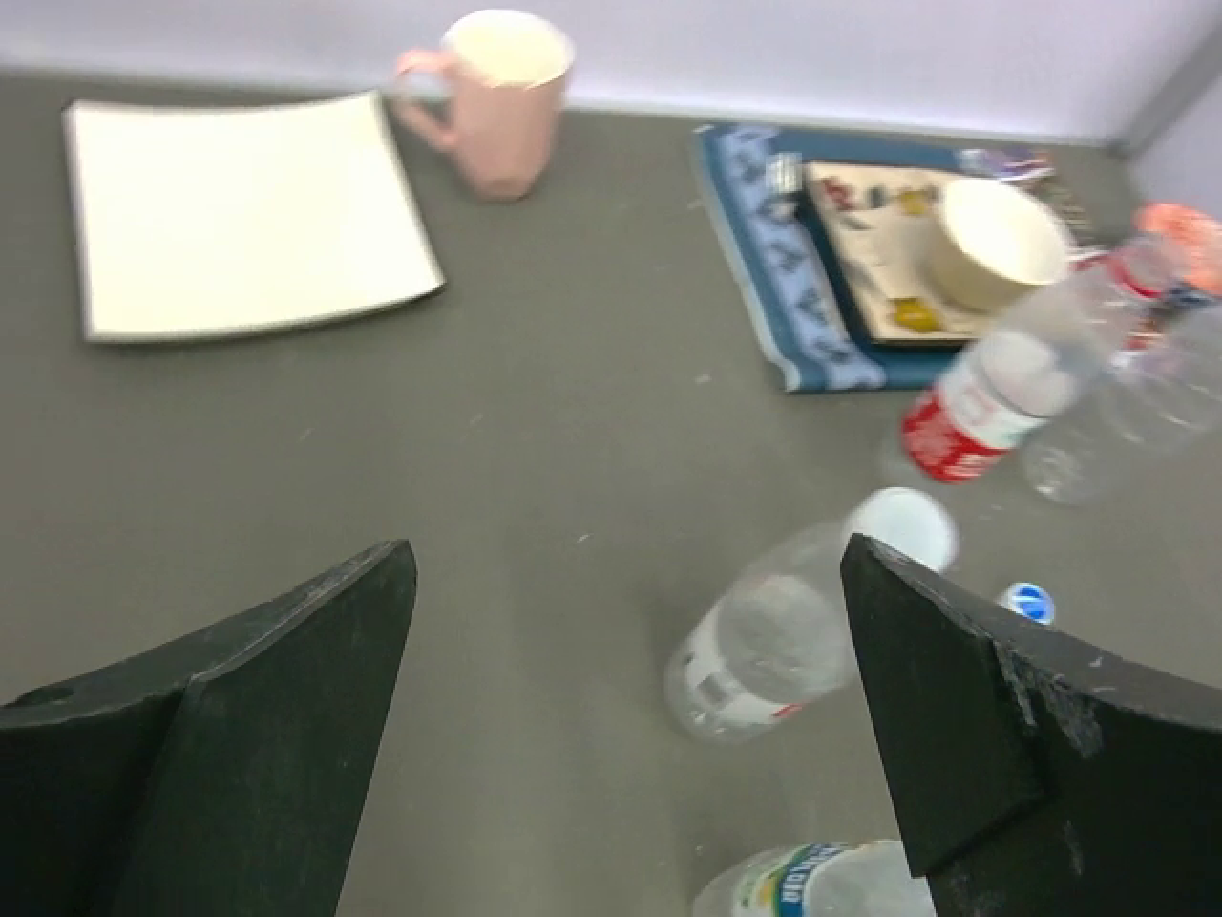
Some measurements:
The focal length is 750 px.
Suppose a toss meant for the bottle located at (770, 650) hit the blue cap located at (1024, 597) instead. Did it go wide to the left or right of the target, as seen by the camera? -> Right.
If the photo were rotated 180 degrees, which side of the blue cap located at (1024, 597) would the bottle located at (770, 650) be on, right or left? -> Right.
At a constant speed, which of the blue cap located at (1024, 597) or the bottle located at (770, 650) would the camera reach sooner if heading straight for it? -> The bottle.
